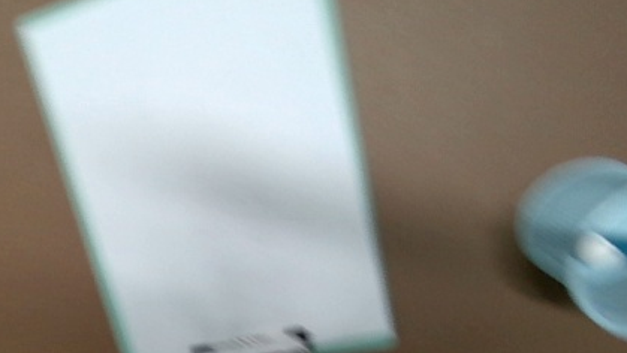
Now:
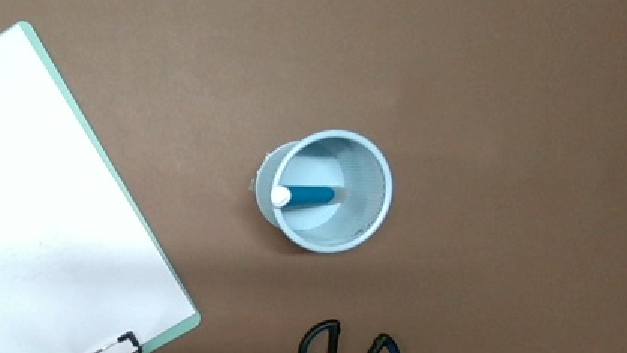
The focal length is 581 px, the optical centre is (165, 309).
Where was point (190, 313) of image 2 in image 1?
[386, 333]
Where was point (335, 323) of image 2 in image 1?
out of view
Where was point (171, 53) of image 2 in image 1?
[486, 2]
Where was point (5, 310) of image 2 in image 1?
[171, 260]
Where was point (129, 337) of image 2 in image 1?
[302, 335]
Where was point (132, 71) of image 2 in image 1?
[424, 14]
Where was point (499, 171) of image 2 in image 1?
out of view
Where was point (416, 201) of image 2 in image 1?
out of view
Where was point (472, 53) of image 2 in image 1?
out of view
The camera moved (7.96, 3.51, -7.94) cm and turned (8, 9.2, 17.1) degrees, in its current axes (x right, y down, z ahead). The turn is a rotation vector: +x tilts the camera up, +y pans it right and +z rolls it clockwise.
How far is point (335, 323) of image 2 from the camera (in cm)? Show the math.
In image 1: out of view, so can't triangulate
Depth by eye ≈ 54.7 cm
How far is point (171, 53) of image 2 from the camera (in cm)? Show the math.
In image 1: (486, 2)
Lens distortion: small
With the camera's turn undone = (486, 2) rotated by (-8, -9.2, -17.1) degrees = (280, 56)
Shift in x = 280 − 171 = 109 px
Pixels from centre = 280 − 165 = 115 px
Depth = (focal length × move right − pixels from centre × move ahead) ÷ shift = (581 × 7.96 − 115 × (-7.94)) ÷ 109 = (4624.76 − (-913.1)) ÷ 109 = 5537.86 ÷ 109 = 50.8 cm
